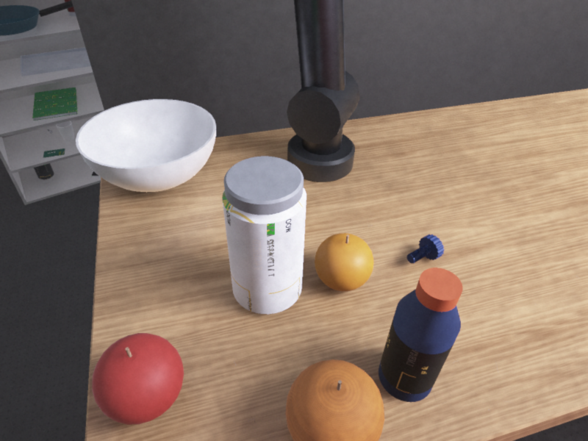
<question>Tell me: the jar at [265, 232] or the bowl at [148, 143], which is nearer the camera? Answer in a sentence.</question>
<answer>Looking at the jar at [265, 232] and the bowl at [148, 143], the camera sits closer to the jar.</answer>
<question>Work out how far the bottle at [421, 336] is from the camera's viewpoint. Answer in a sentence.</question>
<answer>From the lens, the bottle at [421, 336] is about 31.4 centimeters away.</answer>
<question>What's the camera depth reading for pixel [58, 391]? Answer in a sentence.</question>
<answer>The camera sees pixel [58, 391] at a depth of 128.1 centimeters.</answer>
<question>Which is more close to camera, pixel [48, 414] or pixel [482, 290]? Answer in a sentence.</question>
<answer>Pixel [48, 414] and pixel [482, 290] differ in depth, and the closer of them is pixel [482, 290].</answer>
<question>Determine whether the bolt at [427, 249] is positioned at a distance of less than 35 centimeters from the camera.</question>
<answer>no</answer>
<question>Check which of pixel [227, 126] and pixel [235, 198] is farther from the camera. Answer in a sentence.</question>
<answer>Comparing pixel [227, 126] with pixel [235, 198], the object at greater depth is pixel [227, 126].</answer>
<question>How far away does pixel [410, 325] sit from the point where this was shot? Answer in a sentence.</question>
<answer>Pixel [410, 325] lies at roughly 31.8 centimeters from the camera.</answer>
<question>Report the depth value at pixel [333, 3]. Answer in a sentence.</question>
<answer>Measured from the camera, pixel [333, 3] is 47.8 centimeters away.</answer>
